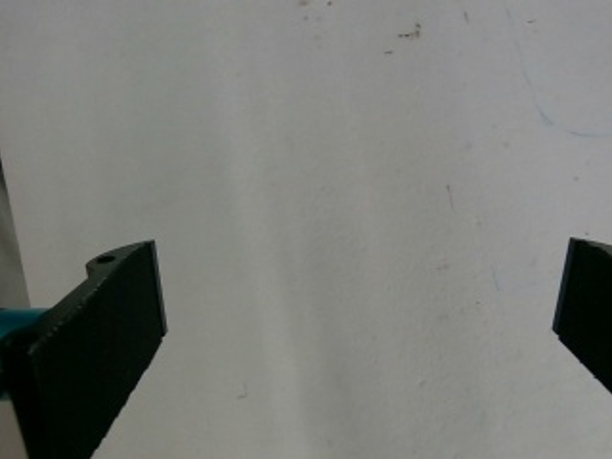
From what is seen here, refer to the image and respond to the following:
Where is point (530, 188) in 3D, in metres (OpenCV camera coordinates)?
(0.129, -0.024, 0.235)

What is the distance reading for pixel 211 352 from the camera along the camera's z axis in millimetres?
225

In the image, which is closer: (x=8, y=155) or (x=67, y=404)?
(x=67, y=404)

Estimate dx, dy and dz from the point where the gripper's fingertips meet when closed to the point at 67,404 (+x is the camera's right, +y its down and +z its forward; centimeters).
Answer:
(-4.8, 2.1, -4.7)

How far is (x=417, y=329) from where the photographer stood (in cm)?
22.8

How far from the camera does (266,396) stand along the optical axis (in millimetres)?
224

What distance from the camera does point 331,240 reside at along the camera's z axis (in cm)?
23.0

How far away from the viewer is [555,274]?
0.762 ft

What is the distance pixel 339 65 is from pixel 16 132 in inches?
7.23

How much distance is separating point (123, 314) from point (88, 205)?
170 millimetres

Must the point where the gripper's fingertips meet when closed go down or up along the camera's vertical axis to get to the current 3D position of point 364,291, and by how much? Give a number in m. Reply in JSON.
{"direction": "down", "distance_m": 0.028}

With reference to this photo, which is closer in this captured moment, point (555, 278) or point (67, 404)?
point (67, 404)

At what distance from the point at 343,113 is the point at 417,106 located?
0.043m

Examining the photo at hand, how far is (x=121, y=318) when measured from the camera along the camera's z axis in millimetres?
81

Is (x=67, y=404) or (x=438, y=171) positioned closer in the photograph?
(x=67, y=404)

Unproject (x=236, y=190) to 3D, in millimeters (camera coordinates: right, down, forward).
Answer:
(-38, -22, 231)

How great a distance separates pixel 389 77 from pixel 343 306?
13.3 cm

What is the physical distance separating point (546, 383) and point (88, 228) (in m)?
0.267

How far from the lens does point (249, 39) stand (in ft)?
0.777

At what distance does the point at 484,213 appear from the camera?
23.3cm

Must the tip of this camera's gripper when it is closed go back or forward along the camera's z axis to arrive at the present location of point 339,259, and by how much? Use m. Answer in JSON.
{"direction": "forward", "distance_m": 0.118}

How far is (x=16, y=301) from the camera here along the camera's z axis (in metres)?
0.336

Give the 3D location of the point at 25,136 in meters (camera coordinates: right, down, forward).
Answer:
(-0.154, -0.051, 0.230)

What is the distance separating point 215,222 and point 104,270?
15.0cm

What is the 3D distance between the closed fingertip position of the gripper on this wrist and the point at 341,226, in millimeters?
119
